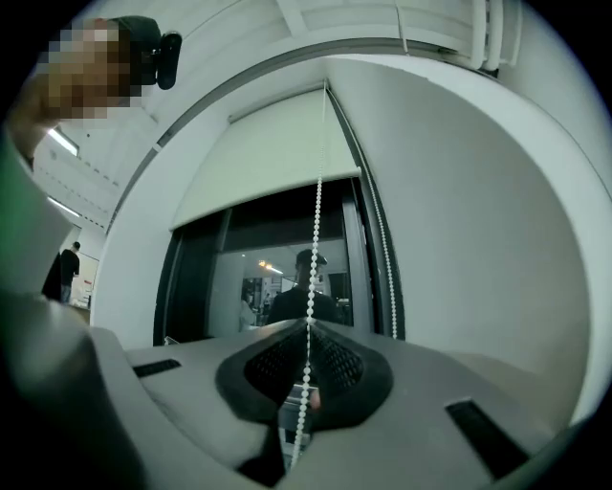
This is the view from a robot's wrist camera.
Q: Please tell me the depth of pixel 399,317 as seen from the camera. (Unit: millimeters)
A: Roughly 198 mm.
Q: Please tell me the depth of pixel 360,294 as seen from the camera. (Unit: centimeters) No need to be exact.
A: Roughly 26 cm.
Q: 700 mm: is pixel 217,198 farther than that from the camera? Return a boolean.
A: False
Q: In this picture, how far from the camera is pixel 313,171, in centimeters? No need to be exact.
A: Roughly 36 cm.
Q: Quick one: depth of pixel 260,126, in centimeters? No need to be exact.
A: Roughly 61 cm.
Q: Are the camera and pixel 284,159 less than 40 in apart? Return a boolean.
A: True
